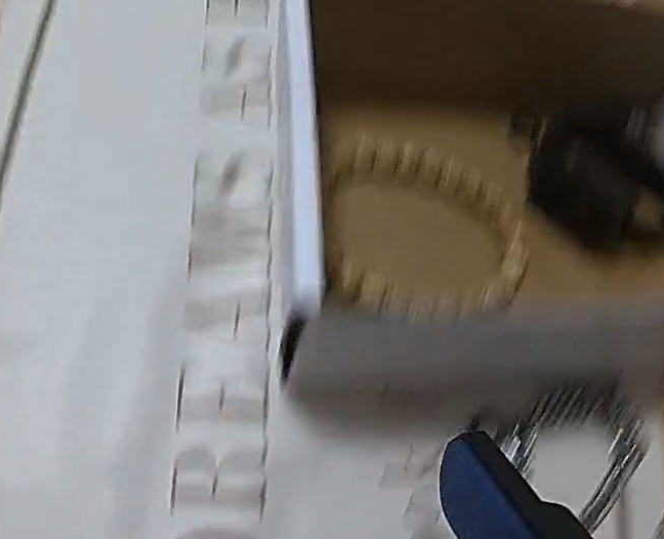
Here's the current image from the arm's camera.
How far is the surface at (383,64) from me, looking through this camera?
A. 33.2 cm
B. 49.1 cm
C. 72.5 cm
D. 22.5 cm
D
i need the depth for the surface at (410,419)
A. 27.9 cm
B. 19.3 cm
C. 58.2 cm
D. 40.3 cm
B
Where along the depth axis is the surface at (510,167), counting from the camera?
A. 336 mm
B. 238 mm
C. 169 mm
B
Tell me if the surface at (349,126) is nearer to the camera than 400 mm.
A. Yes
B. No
A
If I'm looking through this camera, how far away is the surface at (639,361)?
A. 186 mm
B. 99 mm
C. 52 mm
A
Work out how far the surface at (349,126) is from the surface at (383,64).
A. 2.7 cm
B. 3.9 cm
A
